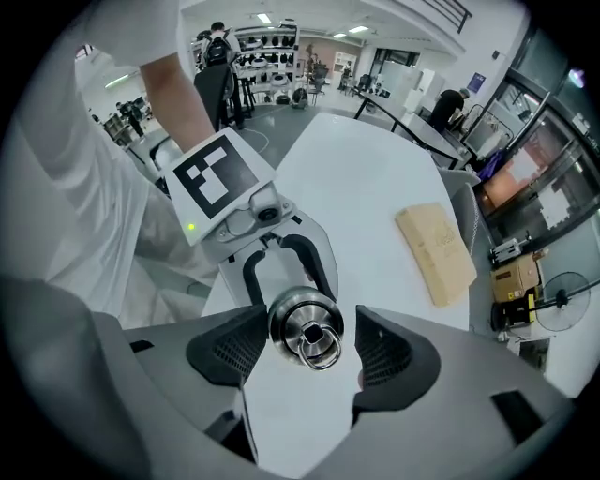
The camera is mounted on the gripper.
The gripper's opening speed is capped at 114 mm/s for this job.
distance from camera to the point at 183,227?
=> Roughly 3.5 inches.
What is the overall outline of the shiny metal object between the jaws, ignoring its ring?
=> Round
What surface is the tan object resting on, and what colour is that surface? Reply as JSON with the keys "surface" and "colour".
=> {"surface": "table", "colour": "white"}
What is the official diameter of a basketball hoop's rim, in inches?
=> 18 inches
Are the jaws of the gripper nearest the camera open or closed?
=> The jaws of the nearest gripper are open.
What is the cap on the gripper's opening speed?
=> The gripper's opening speed is capped at 114 mm/s.
